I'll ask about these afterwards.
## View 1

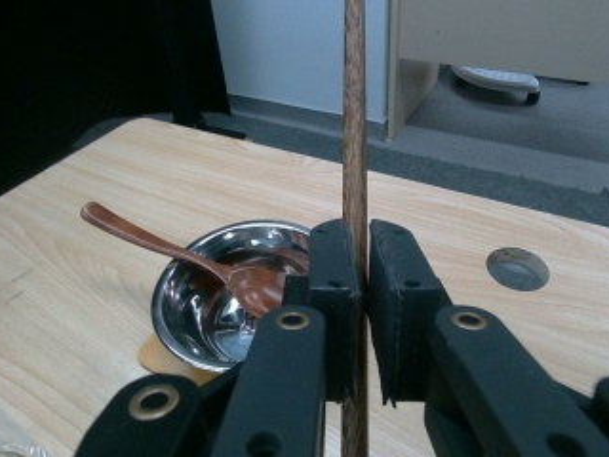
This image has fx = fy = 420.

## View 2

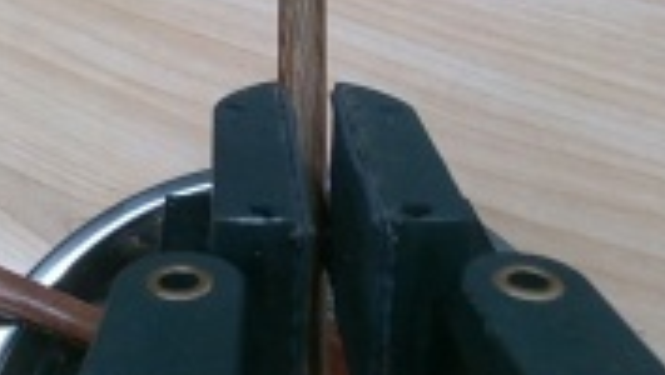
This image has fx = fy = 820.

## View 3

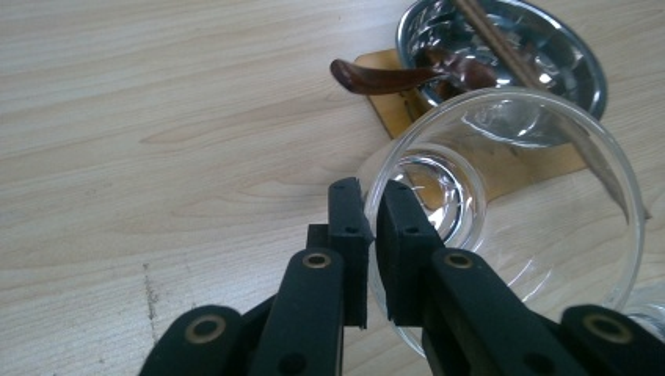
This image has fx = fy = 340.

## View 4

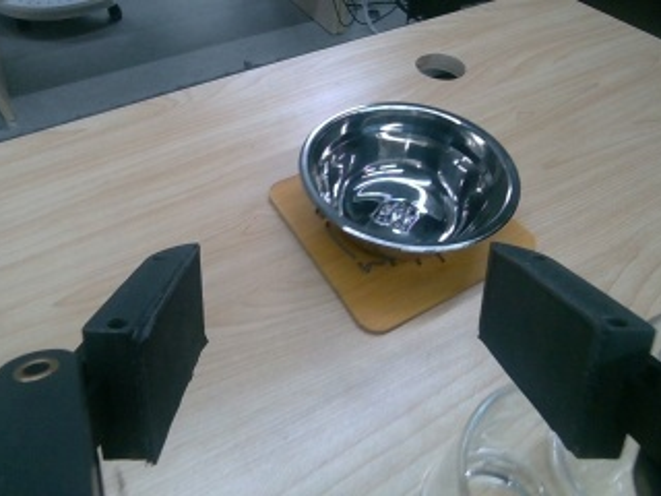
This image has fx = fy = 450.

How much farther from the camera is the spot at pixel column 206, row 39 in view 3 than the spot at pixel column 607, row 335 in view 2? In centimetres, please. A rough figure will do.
19 cm

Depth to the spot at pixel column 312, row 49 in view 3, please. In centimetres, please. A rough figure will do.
27 cm

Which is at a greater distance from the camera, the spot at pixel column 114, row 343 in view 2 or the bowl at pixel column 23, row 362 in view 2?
The bowl at pixel column 23, row 362 in view 2

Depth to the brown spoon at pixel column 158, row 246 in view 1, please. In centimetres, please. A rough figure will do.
31 cm

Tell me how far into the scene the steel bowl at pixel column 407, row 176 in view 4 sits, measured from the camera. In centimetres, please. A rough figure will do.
33 cm

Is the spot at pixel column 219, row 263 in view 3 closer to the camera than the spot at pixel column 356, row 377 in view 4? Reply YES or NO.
YES

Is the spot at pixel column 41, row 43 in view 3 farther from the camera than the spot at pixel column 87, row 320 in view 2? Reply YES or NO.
YES

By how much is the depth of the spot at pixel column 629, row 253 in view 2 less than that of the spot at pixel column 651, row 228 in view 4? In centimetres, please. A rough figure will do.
8 cm

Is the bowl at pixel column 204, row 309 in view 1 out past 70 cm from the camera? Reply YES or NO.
NO

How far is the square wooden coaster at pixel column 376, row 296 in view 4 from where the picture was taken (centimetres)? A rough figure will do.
28 cm

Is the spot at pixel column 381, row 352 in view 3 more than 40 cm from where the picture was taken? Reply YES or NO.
NO

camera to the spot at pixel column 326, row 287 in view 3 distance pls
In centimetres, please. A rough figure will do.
7 cm

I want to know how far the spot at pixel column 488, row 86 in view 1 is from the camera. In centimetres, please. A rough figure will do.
174 cm

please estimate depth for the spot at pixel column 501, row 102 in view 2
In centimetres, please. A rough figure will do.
28 cm

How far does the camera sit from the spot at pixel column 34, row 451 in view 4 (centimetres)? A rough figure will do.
5 cm

